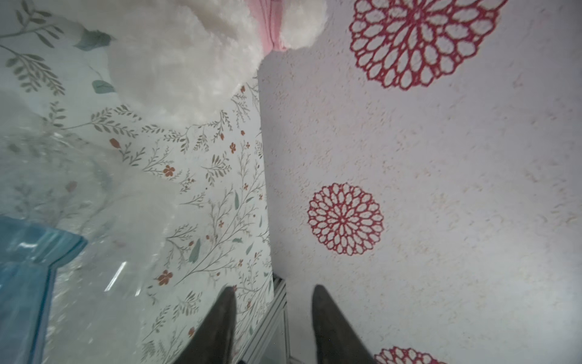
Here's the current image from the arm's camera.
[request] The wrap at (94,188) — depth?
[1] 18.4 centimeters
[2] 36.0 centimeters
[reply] [1]
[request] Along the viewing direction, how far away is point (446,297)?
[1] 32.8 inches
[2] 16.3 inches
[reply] [2]
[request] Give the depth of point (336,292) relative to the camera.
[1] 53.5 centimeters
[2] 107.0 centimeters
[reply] [1]
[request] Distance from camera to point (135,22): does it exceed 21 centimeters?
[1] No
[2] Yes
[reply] [1]
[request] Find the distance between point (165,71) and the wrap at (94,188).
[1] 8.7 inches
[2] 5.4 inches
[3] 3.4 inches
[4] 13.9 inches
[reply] [2]
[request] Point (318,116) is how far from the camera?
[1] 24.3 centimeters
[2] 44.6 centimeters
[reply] [2]
